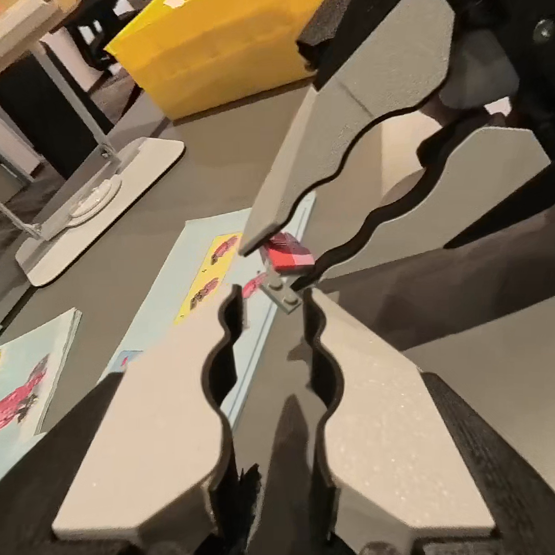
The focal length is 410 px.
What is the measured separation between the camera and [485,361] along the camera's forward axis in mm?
165

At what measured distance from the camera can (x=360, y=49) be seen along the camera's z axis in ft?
0.439

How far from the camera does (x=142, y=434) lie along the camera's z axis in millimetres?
76

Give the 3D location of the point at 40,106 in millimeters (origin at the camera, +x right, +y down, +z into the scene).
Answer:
(-1422, -985, 2636)

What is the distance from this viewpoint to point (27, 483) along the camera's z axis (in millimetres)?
65

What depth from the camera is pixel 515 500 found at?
0.207 ft

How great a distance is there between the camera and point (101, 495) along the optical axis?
63 mm

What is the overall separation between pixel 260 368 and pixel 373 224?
0.104m

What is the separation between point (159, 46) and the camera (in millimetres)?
482

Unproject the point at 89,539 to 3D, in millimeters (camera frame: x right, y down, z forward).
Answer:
(-29, 40, 57)

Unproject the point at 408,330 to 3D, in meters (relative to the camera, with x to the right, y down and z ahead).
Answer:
(0.061, 0.027, 0.192)

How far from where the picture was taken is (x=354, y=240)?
0.163 m

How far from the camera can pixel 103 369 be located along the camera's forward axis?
283 mm
